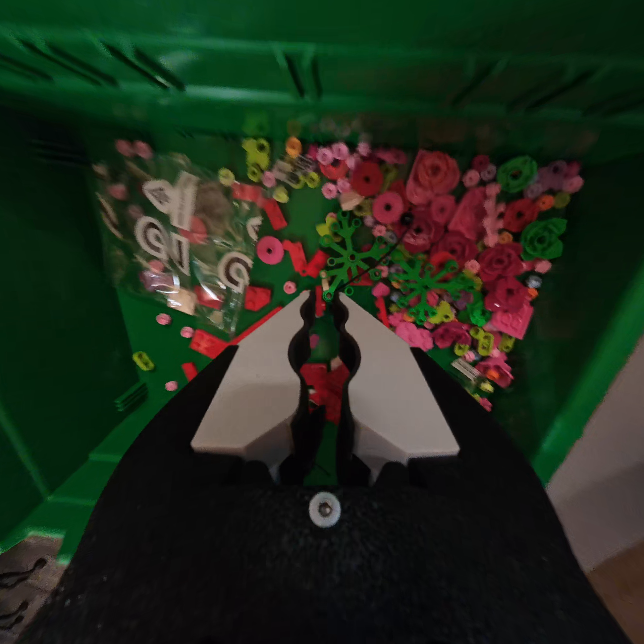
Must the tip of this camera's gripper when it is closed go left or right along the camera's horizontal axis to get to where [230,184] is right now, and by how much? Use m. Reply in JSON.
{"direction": "left", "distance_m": 0.049}

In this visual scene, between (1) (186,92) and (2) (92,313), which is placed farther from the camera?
(2) (92,313)

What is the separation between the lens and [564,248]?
14.1 cm

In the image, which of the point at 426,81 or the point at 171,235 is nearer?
the point at 426,81

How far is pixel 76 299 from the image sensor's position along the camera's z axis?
15.6 cm

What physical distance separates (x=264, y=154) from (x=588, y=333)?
179mm

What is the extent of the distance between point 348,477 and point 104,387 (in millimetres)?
172

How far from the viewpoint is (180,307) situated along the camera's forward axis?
177 mm

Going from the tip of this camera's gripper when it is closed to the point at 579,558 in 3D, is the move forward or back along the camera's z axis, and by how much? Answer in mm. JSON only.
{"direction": "forward", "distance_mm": 108}

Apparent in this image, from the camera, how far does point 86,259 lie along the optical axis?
15.9 centimetres

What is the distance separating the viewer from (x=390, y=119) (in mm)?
101

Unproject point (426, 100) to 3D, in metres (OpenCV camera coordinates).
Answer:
(0.033, -0.071, 0.086)

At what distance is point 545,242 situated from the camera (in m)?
0.141

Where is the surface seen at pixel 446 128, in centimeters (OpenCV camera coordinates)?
(4.8, -7.5, 10.5)

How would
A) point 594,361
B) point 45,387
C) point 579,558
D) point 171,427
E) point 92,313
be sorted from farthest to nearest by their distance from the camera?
point 579,558 → point 92,313 → point 45,387 → point 594,361 → point 171,427

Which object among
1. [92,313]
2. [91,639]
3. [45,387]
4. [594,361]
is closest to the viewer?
[91,639]

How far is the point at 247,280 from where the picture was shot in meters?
0.147

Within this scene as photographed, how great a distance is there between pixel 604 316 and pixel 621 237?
0.033 meters

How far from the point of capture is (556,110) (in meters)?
0.086

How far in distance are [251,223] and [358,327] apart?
7.6 centimetres

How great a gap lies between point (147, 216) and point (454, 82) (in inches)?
5.55

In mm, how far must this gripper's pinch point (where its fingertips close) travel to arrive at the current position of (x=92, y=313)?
143

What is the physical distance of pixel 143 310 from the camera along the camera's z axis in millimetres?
185

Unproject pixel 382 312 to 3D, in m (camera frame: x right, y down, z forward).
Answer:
(0.036, -0.006, 0.161)

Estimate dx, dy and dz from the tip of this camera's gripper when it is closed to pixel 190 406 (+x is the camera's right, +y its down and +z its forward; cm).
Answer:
(-3.6, 3.8, -7.9)

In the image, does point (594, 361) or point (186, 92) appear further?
point (594, 361)
